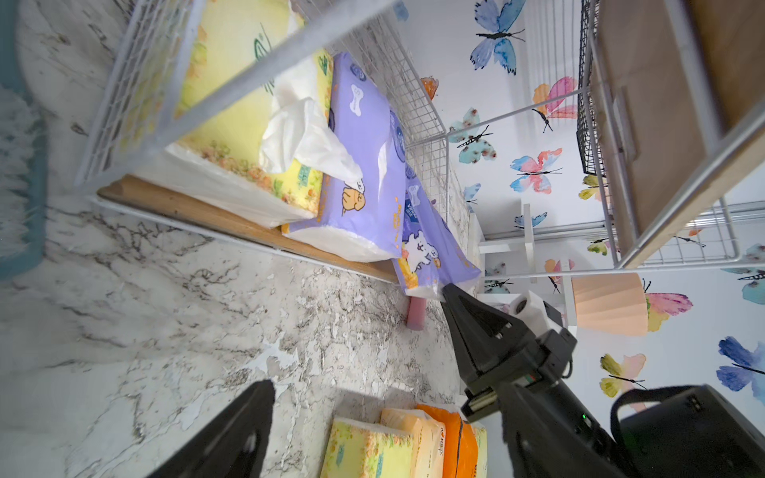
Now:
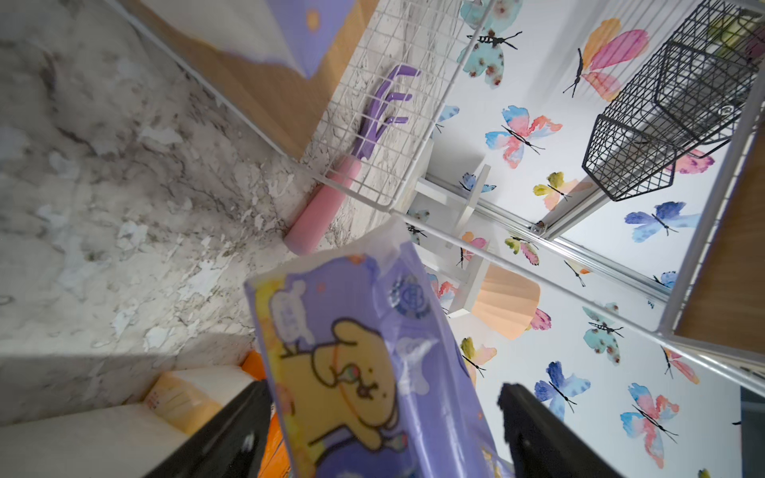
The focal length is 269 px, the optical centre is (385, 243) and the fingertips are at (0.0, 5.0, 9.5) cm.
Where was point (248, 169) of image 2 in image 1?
[381, 296]
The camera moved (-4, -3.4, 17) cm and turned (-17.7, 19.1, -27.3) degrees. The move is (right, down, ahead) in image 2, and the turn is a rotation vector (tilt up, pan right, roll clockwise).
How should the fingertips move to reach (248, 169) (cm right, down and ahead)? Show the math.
Match in image 1: (381, 296)
Lens distortion: small, but non-square pixels can throw off triangulation
Depth ≈ 15.5 cm
Right of the camera ≈ -8.0 cm
Down from the camera ≈ -4.0 cm
From the fingertips = (right, down, depth) - fingertips = (-8.0, -4.0, 15.5) - (0.0, 5.0, 9.5) = (-8.0, -9.0, 6.0) cm
Would the fingertips close on that exact spot? no
